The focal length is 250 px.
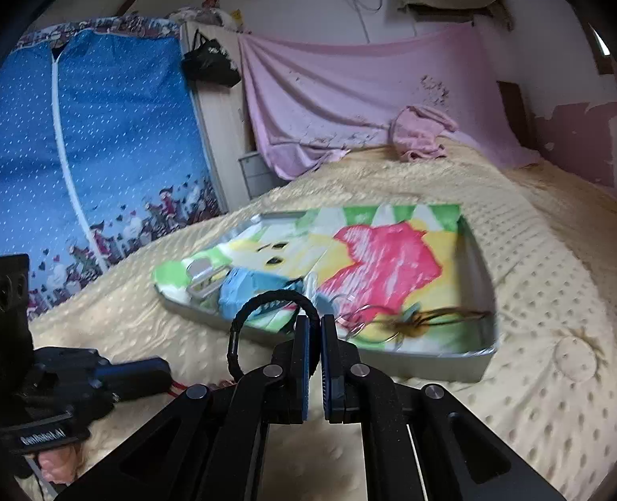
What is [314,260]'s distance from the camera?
314mm

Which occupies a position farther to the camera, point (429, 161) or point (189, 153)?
point (189, 153)

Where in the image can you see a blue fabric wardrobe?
(89, 170)

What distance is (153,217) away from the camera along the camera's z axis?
867 millimetres

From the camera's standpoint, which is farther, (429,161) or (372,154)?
(372,154)

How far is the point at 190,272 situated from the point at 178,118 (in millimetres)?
1089

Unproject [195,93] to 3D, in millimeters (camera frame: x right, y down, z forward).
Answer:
(-640, -900, 1078)

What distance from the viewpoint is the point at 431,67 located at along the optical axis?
42.34 inches

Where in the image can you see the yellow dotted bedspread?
(547,369)

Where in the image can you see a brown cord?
(420, 322)

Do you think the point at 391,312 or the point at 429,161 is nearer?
the point at 391,312

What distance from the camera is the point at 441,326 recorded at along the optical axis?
168 millimetres

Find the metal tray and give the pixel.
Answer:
(484,294)

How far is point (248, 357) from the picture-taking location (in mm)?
176

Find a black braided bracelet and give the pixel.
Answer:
(242, 319)

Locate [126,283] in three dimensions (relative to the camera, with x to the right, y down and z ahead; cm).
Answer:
(-28.9, 4.9, 30.9)

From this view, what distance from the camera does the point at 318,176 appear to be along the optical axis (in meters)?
0.89

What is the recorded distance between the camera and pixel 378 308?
209mm

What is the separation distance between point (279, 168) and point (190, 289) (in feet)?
3.98

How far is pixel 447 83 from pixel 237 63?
1414mm

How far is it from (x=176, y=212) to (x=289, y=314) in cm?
97.1

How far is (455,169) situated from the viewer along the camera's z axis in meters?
0.64
